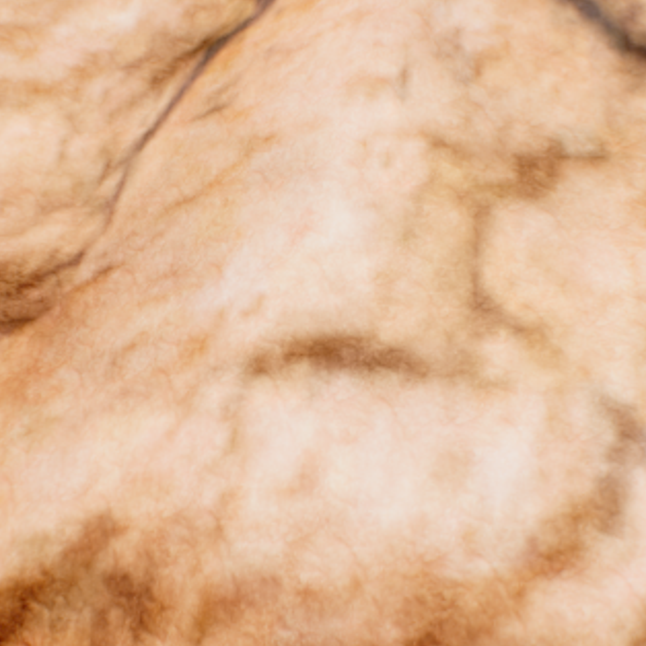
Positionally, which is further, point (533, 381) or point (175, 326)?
point (175, 326)

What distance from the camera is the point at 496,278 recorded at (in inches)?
90.8

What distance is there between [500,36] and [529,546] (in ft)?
6.90

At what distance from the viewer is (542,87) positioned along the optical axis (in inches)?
109

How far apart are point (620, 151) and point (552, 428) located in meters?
1.27

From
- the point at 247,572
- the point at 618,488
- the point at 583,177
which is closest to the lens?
the point at 247,572

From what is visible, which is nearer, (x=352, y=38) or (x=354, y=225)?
(x=354, y=225)

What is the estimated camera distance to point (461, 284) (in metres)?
2.27

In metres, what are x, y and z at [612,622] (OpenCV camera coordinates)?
(0.81, 0.84, 1.84)

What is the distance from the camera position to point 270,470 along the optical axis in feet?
6.14

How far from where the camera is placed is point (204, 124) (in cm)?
293

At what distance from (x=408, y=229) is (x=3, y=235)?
183cm

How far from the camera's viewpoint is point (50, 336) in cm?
250

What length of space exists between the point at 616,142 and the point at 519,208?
59cm

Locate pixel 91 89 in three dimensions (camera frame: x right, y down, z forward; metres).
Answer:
(-1.15, -1.15, 3.27)

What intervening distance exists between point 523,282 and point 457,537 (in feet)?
3.04

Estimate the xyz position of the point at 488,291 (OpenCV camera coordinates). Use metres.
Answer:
(0.56, -0.11, 2.28)

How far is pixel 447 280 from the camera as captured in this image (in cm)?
227

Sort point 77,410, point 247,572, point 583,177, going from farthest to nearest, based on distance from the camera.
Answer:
point 583,177 → point 77,410 → point 247,572

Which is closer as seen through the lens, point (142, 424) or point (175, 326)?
point (142, 424)

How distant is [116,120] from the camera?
321 centimetres

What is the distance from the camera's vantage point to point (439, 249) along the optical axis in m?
2.32

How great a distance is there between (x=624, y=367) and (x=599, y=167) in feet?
2.80
